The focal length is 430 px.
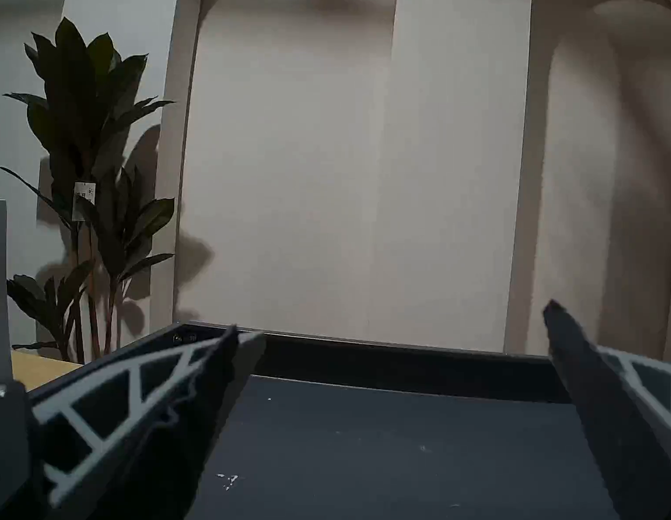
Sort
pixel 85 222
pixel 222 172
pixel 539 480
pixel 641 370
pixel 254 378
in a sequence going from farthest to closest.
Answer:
pixel 222 172 > pixel 85 222 > pixel 254 378 > pixel 539 480 > pixel 641 370

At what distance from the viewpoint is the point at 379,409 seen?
460 mm

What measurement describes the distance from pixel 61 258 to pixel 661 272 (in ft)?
7.871

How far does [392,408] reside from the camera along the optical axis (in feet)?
1.520

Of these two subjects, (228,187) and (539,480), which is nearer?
(539,480)

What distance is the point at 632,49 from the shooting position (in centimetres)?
147.6

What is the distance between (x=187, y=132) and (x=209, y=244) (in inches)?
17.89

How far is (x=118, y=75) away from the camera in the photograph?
4.248ft

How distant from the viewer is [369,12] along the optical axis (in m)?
1.580

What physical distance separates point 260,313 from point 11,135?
1.349m

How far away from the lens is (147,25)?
1484mm

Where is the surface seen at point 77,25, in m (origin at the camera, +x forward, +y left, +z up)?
(1.510, 0.999, 0.864)

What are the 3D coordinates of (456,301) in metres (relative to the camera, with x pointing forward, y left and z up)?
(1.488, -0.423, -0.158)

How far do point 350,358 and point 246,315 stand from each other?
133.4 cm

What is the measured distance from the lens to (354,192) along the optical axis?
166.8 cm

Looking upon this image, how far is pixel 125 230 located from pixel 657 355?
7.114ft

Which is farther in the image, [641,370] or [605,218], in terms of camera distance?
[605,218]

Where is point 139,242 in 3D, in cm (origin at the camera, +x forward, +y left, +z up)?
(153.4, 68.6, 5.5)

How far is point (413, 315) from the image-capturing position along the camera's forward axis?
1.510 m

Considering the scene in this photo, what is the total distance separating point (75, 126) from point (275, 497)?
4.564ft

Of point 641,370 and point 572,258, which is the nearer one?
point 641,370

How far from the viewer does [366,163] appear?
1650mm

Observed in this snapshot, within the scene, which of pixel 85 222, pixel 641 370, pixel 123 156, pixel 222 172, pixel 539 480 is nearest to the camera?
pixel 641 370
